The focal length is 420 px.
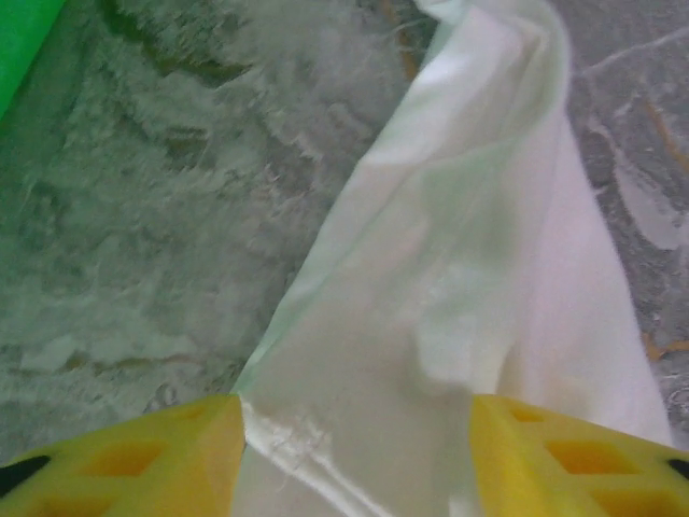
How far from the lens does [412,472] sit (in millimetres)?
94

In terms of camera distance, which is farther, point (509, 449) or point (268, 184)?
point (268, 184)

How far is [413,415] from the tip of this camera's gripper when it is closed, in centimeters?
1.4

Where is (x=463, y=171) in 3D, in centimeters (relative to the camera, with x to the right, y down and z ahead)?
(2.8, -2.1, 10.3)

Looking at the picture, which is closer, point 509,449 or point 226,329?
point 509,449

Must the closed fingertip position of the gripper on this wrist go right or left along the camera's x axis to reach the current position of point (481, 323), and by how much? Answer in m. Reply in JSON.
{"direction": "right", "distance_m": 0.029}

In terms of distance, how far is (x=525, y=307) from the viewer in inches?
3.87

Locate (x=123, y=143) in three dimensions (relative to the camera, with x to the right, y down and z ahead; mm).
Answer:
(-60, -30, 110)

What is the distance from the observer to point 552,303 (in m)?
0.101

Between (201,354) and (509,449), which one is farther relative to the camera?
(201,354)

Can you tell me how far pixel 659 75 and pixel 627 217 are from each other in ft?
0.133

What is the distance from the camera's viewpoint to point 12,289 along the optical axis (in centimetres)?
10.8

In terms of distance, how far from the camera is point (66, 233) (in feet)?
0.357

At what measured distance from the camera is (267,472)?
102 mm

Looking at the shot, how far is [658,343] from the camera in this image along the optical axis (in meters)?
0.111

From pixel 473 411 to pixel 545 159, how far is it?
61 millimetres

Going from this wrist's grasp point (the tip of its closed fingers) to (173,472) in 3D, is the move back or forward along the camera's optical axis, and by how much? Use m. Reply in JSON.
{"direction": "back", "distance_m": 0.033}

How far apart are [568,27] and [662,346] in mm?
90

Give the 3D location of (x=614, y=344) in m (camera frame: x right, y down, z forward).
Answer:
(0.064, 0.021, 0.101)

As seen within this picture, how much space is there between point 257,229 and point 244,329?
26mm

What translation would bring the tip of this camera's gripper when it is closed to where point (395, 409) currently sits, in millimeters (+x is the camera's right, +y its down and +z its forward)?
(9, -1, 4)

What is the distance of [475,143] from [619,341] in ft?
0.196

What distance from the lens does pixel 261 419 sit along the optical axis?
0.314 ft

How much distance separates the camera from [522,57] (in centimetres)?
10.6

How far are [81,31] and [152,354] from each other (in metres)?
0.088
